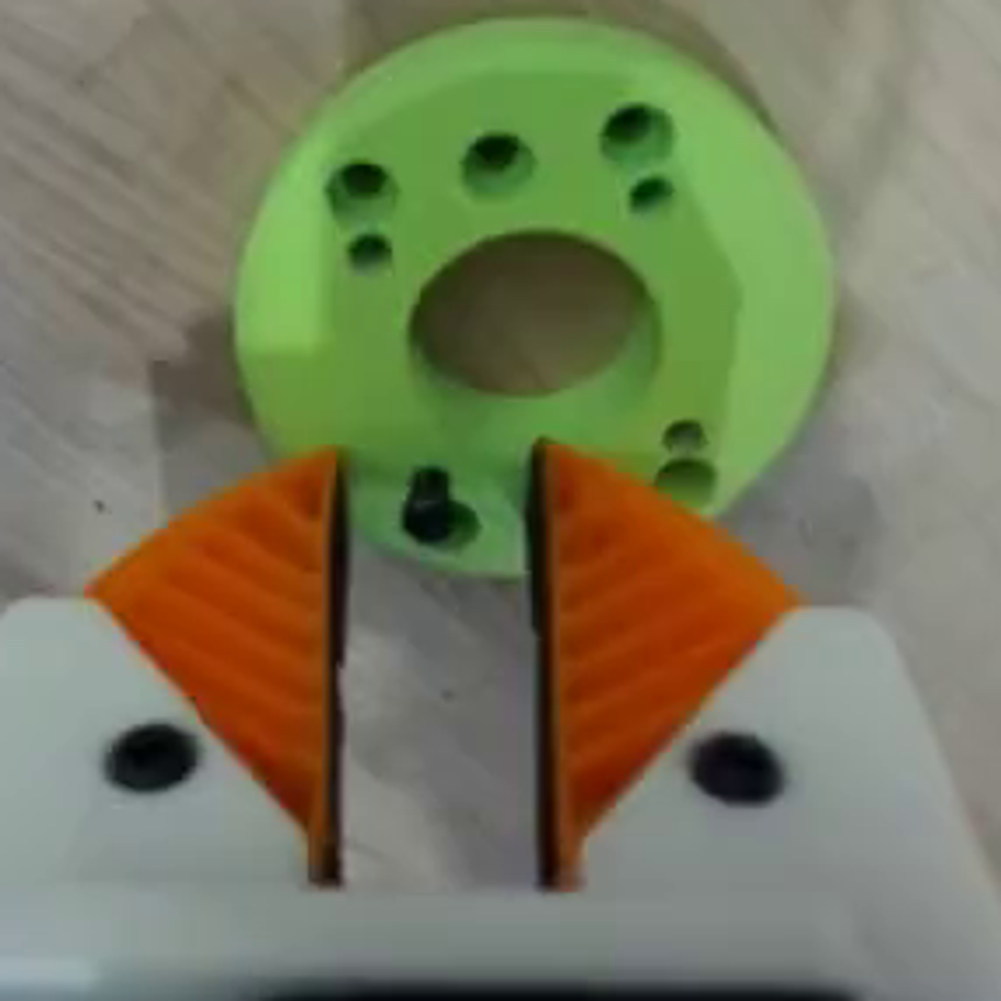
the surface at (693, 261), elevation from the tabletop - 0.020 meters
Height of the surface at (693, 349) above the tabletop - 0.020 meters
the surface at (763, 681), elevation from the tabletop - 0.108 meters
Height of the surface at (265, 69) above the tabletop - 0.000 meters
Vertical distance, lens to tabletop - 0.189 meters
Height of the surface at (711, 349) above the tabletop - 0.020 meters
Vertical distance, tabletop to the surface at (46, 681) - 0.107 meters
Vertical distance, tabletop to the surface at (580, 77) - 0.021 meters
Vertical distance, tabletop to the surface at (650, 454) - 0.021 meters
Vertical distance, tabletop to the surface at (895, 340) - 0.000 meters
